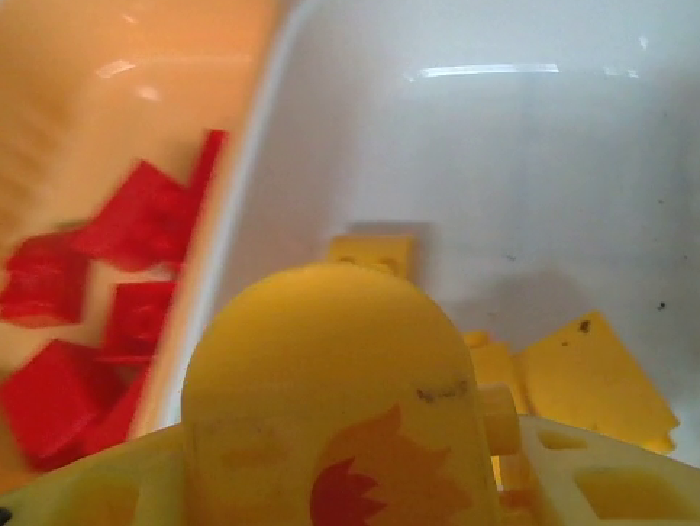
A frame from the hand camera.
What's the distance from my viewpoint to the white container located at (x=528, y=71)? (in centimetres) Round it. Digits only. 24
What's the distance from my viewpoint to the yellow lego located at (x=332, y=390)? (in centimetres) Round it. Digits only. 7
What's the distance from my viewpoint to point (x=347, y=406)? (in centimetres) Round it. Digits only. 7
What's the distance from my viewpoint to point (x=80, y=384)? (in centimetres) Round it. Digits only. 21
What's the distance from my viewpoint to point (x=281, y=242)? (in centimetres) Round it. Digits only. 21
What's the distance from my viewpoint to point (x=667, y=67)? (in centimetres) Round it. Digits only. 21
